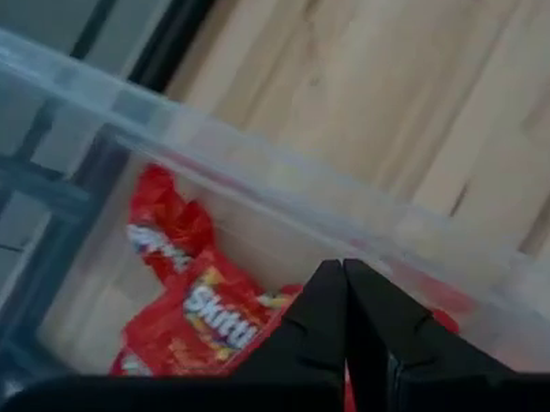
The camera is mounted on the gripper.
Input: depth of point column 127, row 272
Use millimetres. Roughly is fine. Number only.
Output: 289
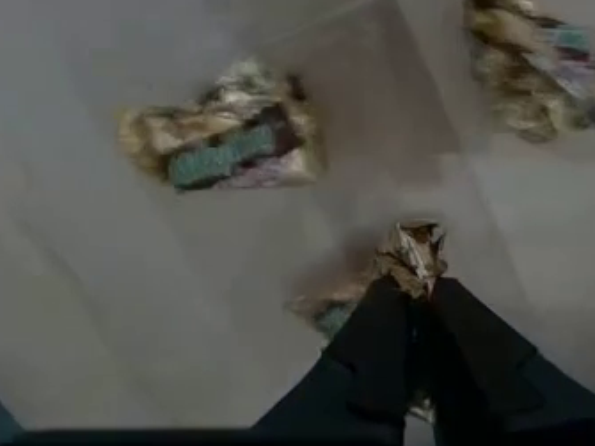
Input: depth of point column 439, row 2
Use millimetres. Roughly is fine. Number only.
Output: 140
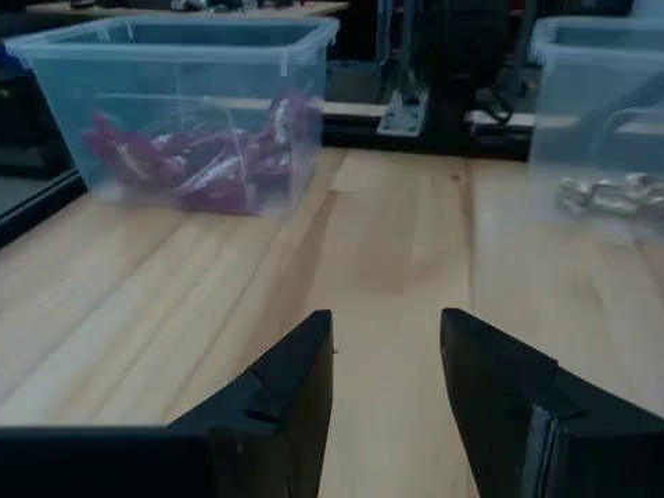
Input: depth of point column 9, row 32
Use millimetres. Roughly is fine. Number only.
Output: 2761
